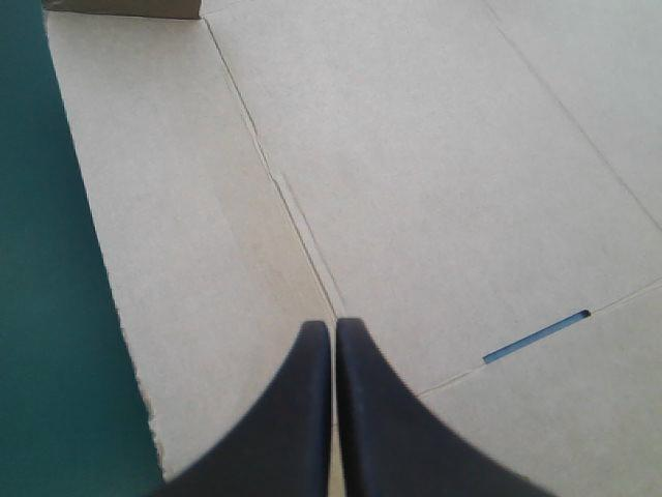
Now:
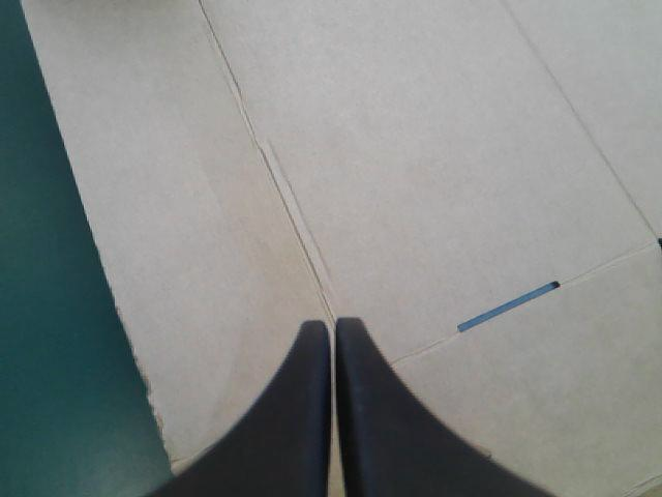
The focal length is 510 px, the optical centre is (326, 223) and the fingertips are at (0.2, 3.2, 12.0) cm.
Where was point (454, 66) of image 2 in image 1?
[466, 102]
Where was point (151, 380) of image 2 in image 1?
[153, 404]
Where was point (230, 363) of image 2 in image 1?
[238, 390]
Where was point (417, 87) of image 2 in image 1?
[430, 122]
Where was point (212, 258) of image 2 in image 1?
[223, 283]
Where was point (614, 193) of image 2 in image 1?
[640, 219]
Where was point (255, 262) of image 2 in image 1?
[267, 288]
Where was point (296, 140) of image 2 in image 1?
[310, 172]
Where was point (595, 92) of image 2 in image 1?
[610, 124]
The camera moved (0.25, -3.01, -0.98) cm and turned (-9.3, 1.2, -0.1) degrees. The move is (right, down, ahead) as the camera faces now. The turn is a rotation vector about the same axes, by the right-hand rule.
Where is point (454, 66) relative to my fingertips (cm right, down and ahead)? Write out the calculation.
Same point in image 1: (466, 102)
Lens distortion: small
With the camera's turn undone = (466, 102) rotated by (9.3, -1.2, 0.1) degrees = (462, 11)
Parallax in y = 11 - 66 = -55 px
Pixels from centre = 11 - 223 = -212 px
Depth = (focal length × move down - pixels from centre × move ahead) / parallax = (510 × (-3.01) - (-212) × (-0.98)) / (-55) = (-1535.1 - 207.76) / (-55) = -1742.86 / (-55) = 31.7 cm
Right of the camera = (x - centre x) × depth / focal length = (454 - 326) × 31.7 / 510 = 8.0 cm
Down from the camera = (y - centre y) × depth / focal length = (66 - 223) × 31.7 / 510 = -9.8 cm
Offset = (right, down, depth) - fingertips = (8.0, -9.8, 31.7) - (0.2, 3.2, 12.0) = (7.8, -13.0, 19.7) cm
Would closing now pinch that exact spot? no
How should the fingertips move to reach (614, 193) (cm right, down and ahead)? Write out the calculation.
Same point in image 1: (640, 219)
Lens distortion: small
With the camera's turn undone = (640, 219) rotated by (9.3, -1.2, 0.1) degrees = (630, 136)
Parallax in y = 136 - 193 = -57 px
Pixels from centre = 136 - 223 = -87 px
Depth = (focal length × move down - pixels from centre × move ahead) / parallax = (510 × (-3.01) - (-87) × (-0.98)) / (-57) = (-1535.1 - 85.26) / (-57) = -1620.36 / (-57) = 28.4 cm
Right of the camera ≈ 15.8 cm
Down from the camera ≈ -1.7 cm
Offset = (right, down, depth) - fingertips = (15.8, -1.7, 28.4) - (0.2, 3.2, 12.0) = (15.6, -4.9, 16.4) cm
Would closing now pinch that exact spot? no
